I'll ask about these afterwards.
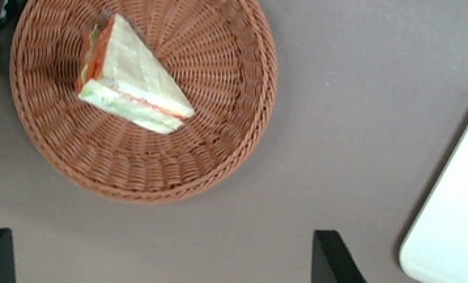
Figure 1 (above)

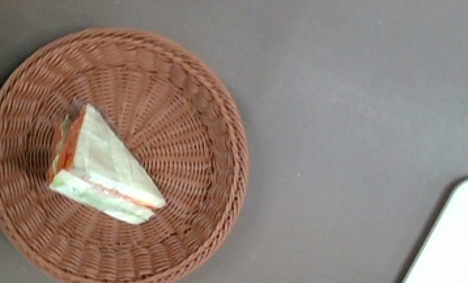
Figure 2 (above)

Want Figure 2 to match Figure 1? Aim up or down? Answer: down
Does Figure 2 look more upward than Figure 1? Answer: yes
